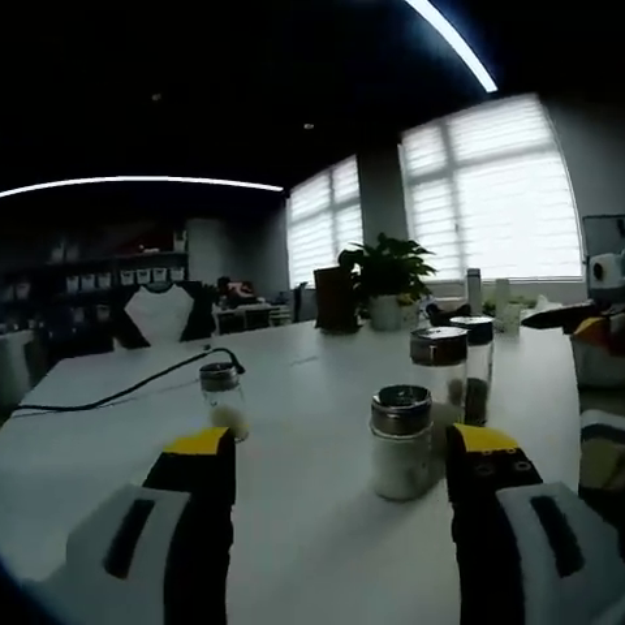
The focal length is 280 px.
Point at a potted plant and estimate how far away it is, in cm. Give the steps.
Pixel: (388, 270)
Edges: (355, 297), (424, 264)
Size in pixels = sqrt((424 - 355)^2 + (297 - 264)^2) = 76 px
Actual size ≈ 29.8 cm
Depth = focal length * actual size / size in pixels = 280 * 29.8 / 76 = 109.8 cm
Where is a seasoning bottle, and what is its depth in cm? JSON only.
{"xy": [218, 376], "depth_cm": 26.9}
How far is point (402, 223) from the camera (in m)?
2.86
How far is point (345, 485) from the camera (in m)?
0.20
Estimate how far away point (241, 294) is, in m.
3.34
